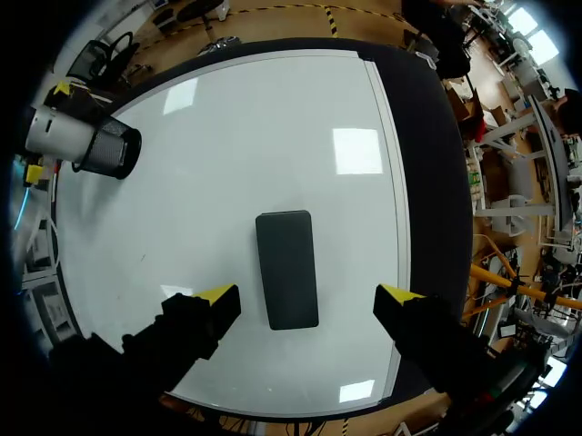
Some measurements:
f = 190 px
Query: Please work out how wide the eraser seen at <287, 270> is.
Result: 4.6 cm
